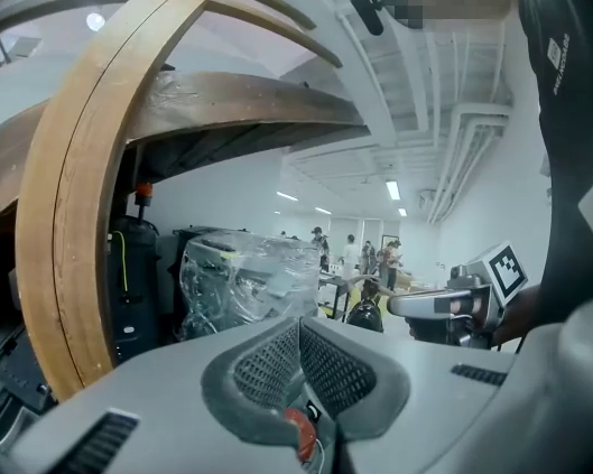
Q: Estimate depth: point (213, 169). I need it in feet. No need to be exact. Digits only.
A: 5
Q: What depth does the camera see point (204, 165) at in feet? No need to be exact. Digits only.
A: 5
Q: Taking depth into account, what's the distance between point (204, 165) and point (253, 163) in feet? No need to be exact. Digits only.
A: 2
